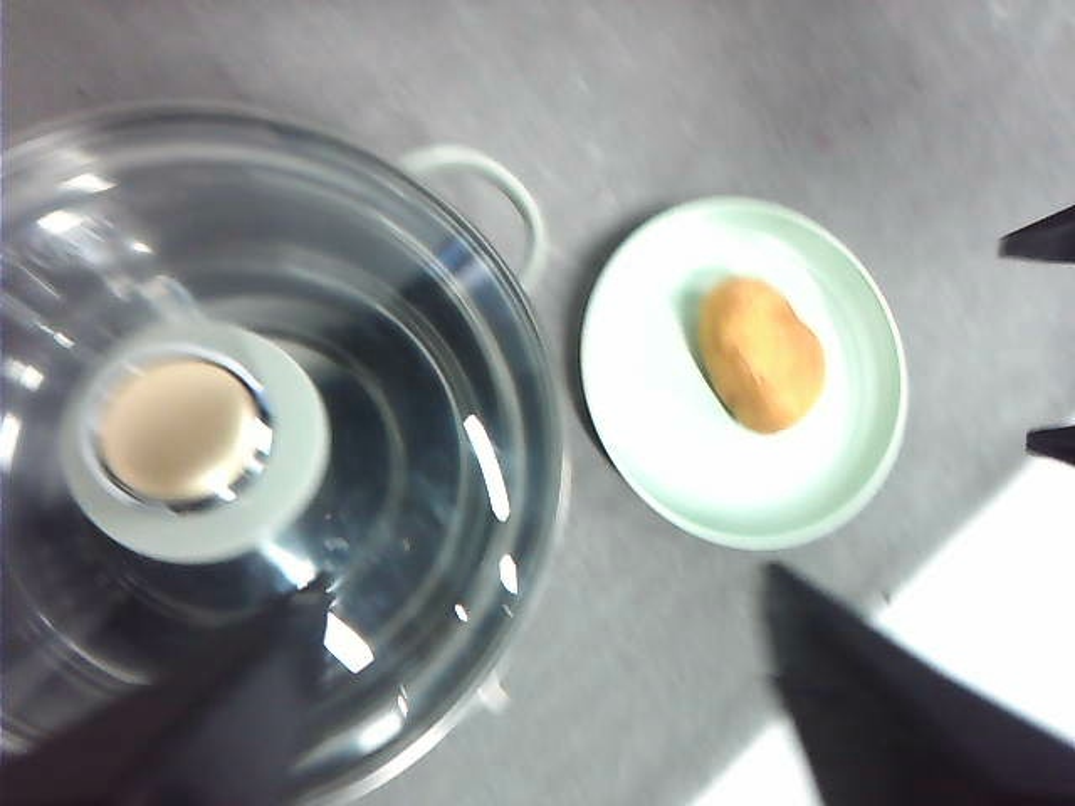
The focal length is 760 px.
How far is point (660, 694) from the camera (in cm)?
42.1
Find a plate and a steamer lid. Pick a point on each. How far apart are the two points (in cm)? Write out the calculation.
Plate: at (655, 336), depth ≈ 45.5 cm
Steamer lid: at (420, 336), depth ≈ 36.4 cm
Offset in the image plane ≈ 12.4 cm
Depth offset = 45.5 - 36.4 = 9.1 cm
Straight-line distance = √(offset in the image plane² + depth offset²) = √(12.4² + 9.1²) = 15.4 cm
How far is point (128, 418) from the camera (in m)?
0.20
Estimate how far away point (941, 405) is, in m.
0.50
